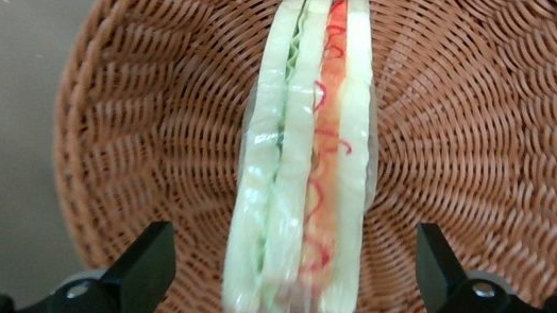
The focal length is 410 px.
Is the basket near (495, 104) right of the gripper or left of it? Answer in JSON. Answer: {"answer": "right"}
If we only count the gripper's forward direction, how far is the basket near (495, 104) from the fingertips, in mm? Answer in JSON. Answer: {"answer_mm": 85}
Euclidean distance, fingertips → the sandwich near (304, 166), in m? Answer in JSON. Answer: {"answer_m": 0.027}
